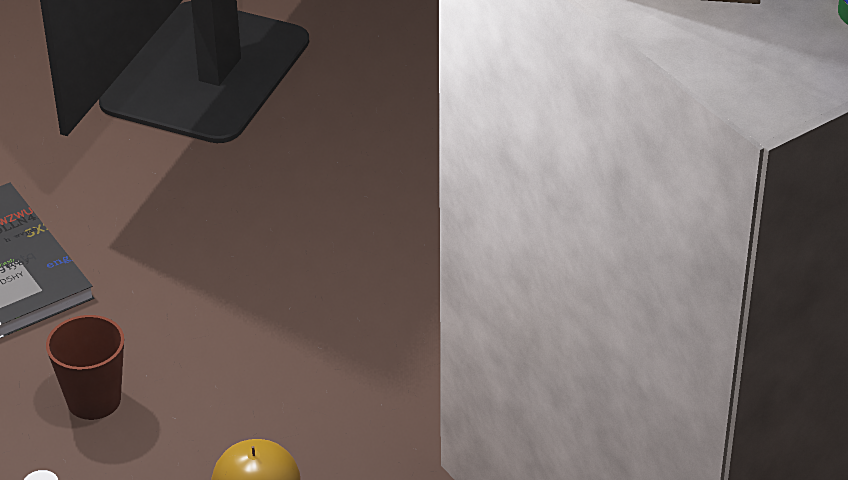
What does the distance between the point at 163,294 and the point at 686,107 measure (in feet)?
2.85

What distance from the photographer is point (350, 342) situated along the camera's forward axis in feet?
6.98

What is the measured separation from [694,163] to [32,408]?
2.768 feet

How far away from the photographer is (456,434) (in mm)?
1950

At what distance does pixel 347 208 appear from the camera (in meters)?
2.28

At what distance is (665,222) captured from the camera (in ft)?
4.97

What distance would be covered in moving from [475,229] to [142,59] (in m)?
0.80

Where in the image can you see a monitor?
(172, 67)

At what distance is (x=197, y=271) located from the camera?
2.21 meters

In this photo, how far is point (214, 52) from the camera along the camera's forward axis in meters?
2.39

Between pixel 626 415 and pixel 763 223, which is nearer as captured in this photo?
pixel 763 223

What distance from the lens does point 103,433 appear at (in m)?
2.04

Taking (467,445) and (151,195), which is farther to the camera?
(151,195)

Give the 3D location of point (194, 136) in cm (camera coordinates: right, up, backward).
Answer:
(-24.6, 11.1, -236.0)

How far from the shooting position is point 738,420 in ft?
5.09

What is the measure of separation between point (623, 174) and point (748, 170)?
0.15 meters

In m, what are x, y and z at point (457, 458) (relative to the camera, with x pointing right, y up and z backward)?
(0.030, -0.195, -1.969)

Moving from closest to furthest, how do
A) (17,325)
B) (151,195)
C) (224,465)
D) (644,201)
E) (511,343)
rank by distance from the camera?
(644,201)
(511,343)
(224,465)
(17,325)
(151,195)
